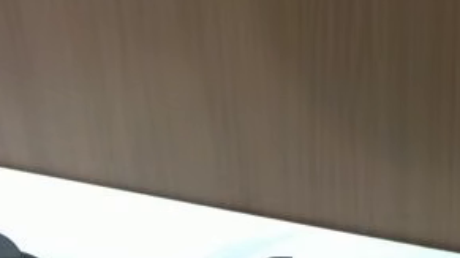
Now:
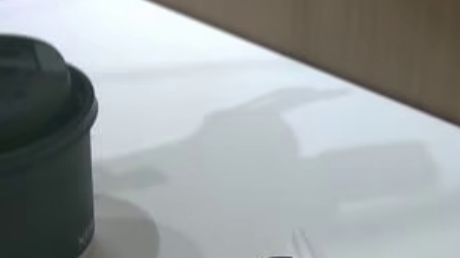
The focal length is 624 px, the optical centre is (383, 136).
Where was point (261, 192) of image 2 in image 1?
out of view
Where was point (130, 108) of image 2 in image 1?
out of view
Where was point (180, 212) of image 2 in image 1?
out of view
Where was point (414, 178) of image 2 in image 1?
out of view
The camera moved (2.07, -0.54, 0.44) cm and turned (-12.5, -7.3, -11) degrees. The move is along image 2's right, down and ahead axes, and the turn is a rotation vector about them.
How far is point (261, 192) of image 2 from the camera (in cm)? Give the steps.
In image 1: out of view, so can't triangulate
Depth by eye ≈ 38.8 cm
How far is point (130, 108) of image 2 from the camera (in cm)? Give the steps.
In image 1: out of view, so can't triangulate
Depth by eye ≈ 44.6 cm
